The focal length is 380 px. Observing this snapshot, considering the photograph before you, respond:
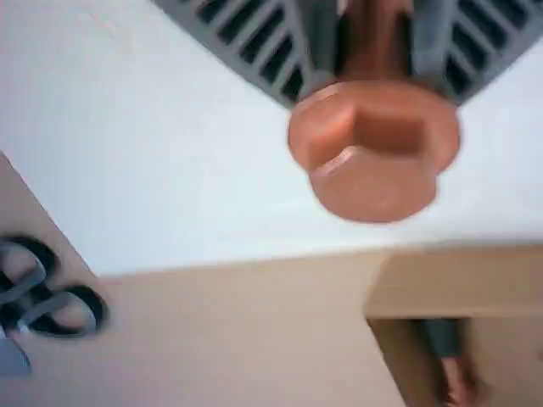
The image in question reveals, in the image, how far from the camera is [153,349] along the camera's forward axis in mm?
259

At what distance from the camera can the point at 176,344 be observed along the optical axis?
0.842ft

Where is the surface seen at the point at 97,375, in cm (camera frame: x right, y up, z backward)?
(-11.6, -11.5, -25.7)

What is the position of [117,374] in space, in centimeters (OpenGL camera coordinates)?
(-10.3, -11.5, -25.8)

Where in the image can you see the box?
(454, 284)

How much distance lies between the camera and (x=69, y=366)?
0.842ft

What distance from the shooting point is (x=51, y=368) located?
0.25 meters

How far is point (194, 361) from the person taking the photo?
0.847 feet

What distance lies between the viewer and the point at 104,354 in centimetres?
25.9

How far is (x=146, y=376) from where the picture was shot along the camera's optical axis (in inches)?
10.23

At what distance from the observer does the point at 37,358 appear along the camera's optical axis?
0.25 m
